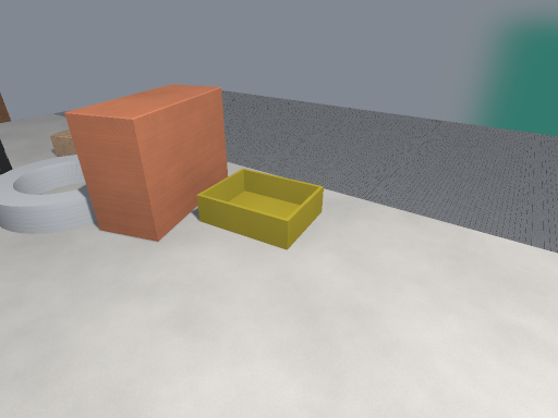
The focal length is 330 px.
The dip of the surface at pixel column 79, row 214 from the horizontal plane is 90 deg.
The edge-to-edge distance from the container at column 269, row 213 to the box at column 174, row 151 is 15 mm.
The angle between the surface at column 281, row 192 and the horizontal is 90 deg.
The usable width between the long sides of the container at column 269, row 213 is 59 mm.
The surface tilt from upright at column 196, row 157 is 0 deg.
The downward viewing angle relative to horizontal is 29 deg.
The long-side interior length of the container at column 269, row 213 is 76 mm.
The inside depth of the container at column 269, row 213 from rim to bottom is 22 mm.
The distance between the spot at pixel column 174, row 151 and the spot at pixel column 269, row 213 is 87 mm.
